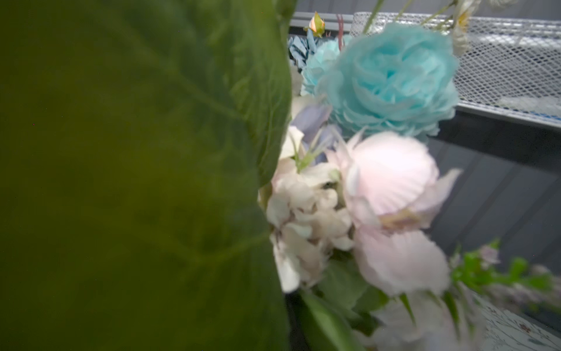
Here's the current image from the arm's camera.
How far back from the lens is pixel (x=420, y=339)?
[A] 1.3 centimeters [B] 0.6 centimeters [C] 6.0 centimeters [D] 2.8 centimeters
C
Please report the distance between the lens and pixel (x=393, y=191).
[A] 6.8 centimeters [B] 13.1 centimeters
A
Pixel (x=353, y=80) is less than 7.8 centimeters from camera, true?
[A] Yes [B] No
B
what is distance of pixel (x=356, y=281) to the camera
[A] 11.2 centimeters [B] 7.5 centimeters
B
What's the camera depth reading for pixel (x=378, y=87)?
[A] 6.8 centimeters [B] 10.1 centimeters
B
Can you tell how far pixel (x=340, y=84) is from the camera?
[A] 7.1 centimeters [B] 10.8 centimeters
B
